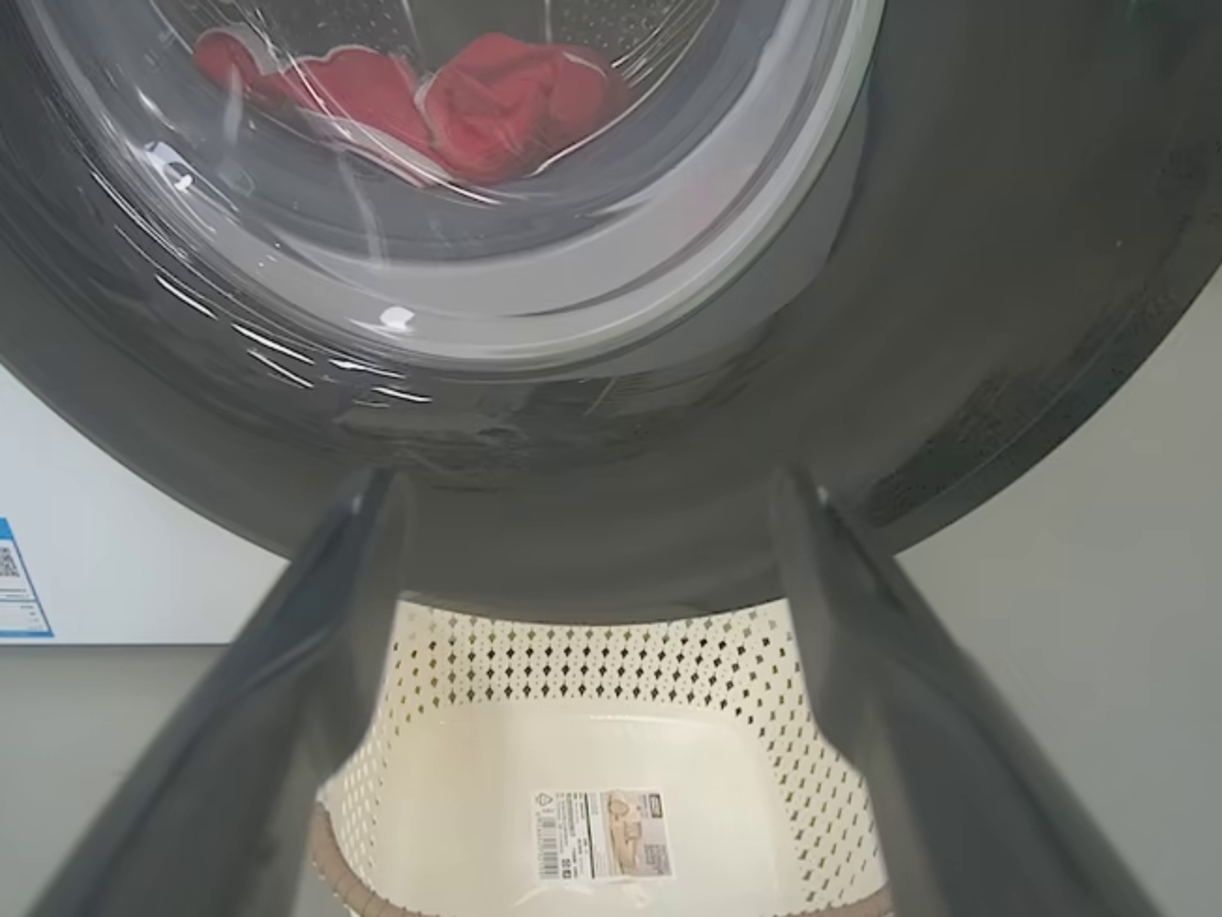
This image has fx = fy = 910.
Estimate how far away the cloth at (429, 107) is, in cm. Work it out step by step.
Actual size ≈ 18.6 cm
Edges: (254, 102), (617, 113)
Apparent size = √((617 − 254)² + (113 − 102)²) = 363 px
Distance from the camera = focal length × actual size / apparent size = 910 × 18.6 / 363 = 46.6 cm
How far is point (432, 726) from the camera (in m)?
0.59
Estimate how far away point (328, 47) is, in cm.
46.8
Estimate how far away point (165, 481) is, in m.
0.40
